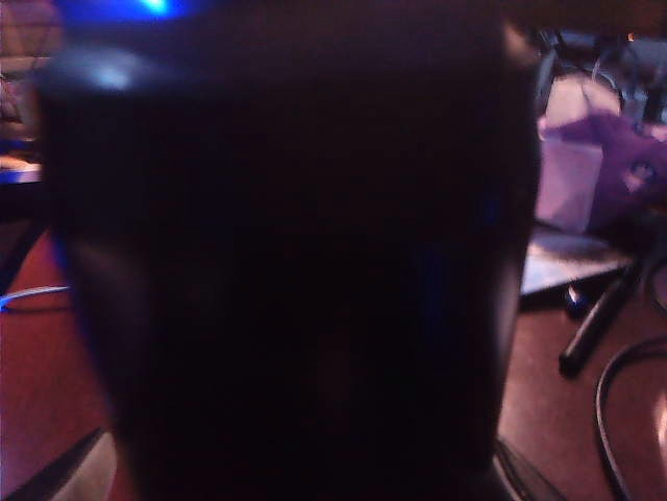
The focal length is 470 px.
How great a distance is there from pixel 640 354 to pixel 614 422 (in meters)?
0.060

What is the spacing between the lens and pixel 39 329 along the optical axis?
0.987 ft

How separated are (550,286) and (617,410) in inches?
3.76

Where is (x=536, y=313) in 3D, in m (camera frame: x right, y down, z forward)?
(0.124, 0.041, 0.300)

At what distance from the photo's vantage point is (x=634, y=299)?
309 mm

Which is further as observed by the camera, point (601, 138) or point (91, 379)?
point (601, 138)

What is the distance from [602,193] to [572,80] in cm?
9.0

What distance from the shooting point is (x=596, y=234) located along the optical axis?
36.1 centimetres

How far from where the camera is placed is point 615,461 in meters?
0.204

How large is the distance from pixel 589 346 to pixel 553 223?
126 millimetres

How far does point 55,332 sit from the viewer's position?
0.299m

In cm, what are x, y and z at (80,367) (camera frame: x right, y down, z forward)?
(-14.7, 6.7, 27.0)

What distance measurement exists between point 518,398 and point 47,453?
0.744ft

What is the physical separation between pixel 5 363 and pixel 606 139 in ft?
1.424

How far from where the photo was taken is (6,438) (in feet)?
0.745

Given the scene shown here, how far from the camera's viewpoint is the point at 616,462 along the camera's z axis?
0.669 ft

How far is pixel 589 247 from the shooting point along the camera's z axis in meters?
0.337

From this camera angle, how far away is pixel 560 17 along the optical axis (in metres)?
0.533

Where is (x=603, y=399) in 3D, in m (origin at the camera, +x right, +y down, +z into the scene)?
(0.131, 0.074, 0.236)

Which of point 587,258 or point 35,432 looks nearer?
point 35,432
